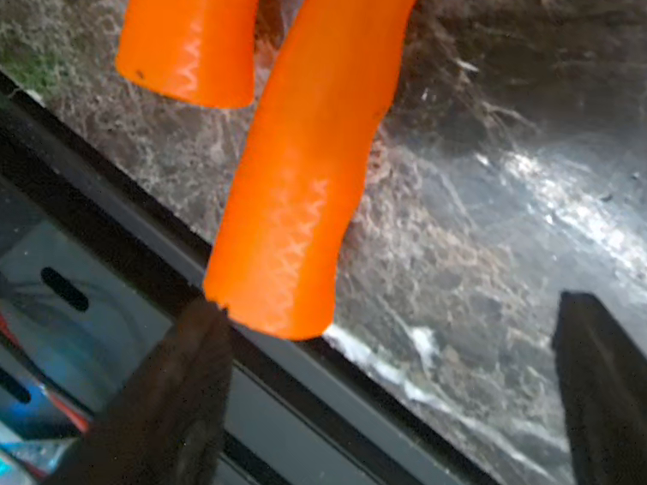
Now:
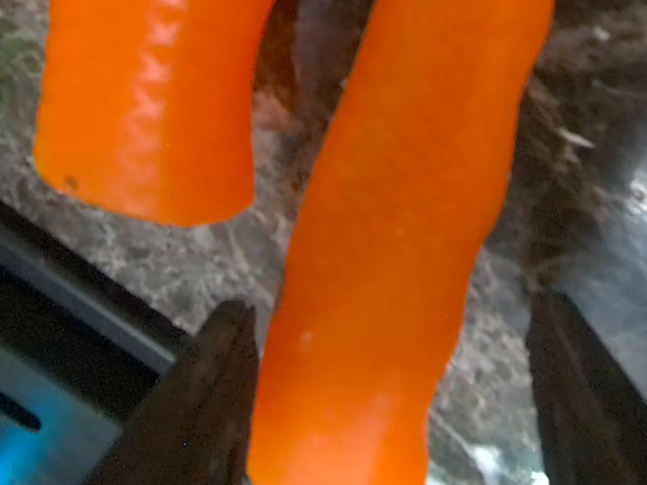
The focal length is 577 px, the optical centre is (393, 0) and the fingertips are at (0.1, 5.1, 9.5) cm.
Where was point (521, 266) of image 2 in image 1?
[438, 166]
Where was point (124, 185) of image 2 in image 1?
[173, 74]
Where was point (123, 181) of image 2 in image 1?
[173, 71]
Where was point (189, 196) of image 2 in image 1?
[215, 84]
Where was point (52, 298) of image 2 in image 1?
[103, 208]
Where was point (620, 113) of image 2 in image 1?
[493, 46]
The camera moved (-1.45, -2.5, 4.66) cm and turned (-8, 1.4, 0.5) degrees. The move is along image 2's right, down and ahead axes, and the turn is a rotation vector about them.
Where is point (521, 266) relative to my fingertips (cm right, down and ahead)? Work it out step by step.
Same point in image 1: (438, 166)
Lens distortion: small
Without the rotation = (438, 166) rotated by (8, -1.4, -0.5) degrees = (424, 81)
Shift in y = 81 - 266 = -185 px
Pixels from centre = 81 - 0 = 81 px
Depth = (focal length * move down - pixels from centre * move ahead) / shift = (577 * (-2.5) - 81 * 4.66) / (-185) = (-1442.5 - 377.46) / (-185) = -1819.96 / (-185) = 9.8 cm
Right of the camera: about 2.2 cm
Down from the camera: about 4.2 cm
From the fingertips = (right, down, depth) - fingertips = (2.2, 4.2, 9.8) - (0.1, 5.1, 9.5) = (2.1, -0.9, 0.3) cm
Would closing now pinch that exact spot? maybe
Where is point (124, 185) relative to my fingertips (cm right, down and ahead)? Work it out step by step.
Same point in image 1: (173, 74)
Lens distortion: small
Without the rotation = (173, 74) rotated by (8, -1.4, -0.5) degrees = (159, -5)
Shift in y = -5 - 185 = -190 px
Pixels from centre = -5 - 0 = -5 px
Depth = (focal length * move down - pixels from centre * move ahead) / shift = (577 * (-2.5) - (-5) * 4.66) / (-190) = (-1442.5 - (-23.3)) / (-190) = -1419.2 / (-190) = 7.5 cm
Right of the camera: about -3.5 cm
Down from the camera: about 2.2 cm
From the fingertips = (right, down, depth) - fingertips = (-3.5, 2.2, 7.5) - (0.1, 5.1, 9.5) = (-3.6, -2.9, -2.0) cm
Would closing now pinch that exact spot? no
